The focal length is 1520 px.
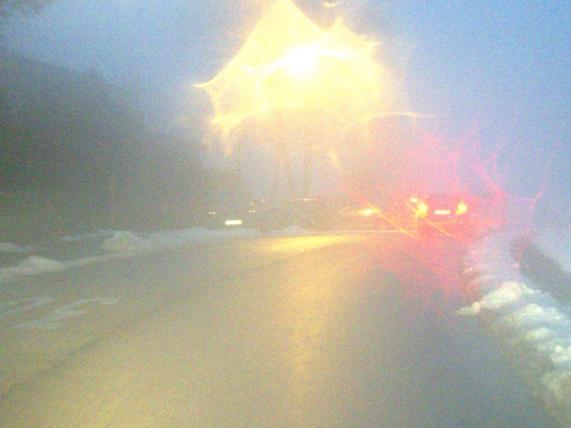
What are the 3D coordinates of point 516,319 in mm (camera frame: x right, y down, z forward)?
(2156, 981, 14170)

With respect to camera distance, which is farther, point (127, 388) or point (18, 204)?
point (18, 204)

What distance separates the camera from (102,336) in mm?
14174

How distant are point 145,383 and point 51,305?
6.93 m

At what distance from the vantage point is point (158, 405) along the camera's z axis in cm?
977

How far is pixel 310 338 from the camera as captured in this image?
1398 centimetres

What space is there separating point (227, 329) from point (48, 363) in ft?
9.07

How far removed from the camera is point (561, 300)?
16.3 m

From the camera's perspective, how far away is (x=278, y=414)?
9530mm

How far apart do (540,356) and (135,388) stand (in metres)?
3.25

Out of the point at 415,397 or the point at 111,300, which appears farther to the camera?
the point at 111,300

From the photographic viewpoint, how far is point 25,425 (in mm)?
9030

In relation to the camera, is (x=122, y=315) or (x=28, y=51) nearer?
(x=122, y=315)

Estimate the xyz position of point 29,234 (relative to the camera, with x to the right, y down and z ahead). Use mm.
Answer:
(-5461, 431, 32540)

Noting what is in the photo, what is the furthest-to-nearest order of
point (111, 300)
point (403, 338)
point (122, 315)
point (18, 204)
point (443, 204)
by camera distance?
point (443, 204), point (18, 204), point (111, 300), point (122, 315), point (403, 338)

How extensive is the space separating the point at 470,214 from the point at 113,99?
1195cm

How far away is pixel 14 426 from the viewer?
354 inches

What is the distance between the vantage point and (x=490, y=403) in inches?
397

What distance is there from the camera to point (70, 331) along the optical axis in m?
14.3

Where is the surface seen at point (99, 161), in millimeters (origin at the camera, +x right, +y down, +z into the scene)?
(-5687, -1593, 46533)

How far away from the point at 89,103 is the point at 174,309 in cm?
3066

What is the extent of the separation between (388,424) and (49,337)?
225 inches

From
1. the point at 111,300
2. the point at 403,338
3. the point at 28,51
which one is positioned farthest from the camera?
the point at 28,51
